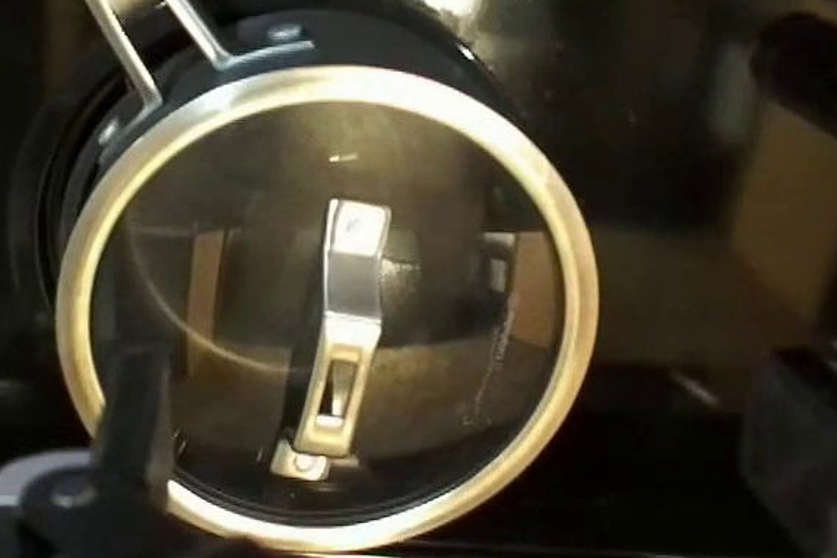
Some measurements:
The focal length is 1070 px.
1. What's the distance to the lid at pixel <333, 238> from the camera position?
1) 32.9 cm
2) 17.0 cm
1) 32.9 cm
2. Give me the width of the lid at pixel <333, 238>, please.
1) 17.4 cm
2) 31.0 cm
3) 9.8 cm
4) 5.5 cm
1) 17.4 cm
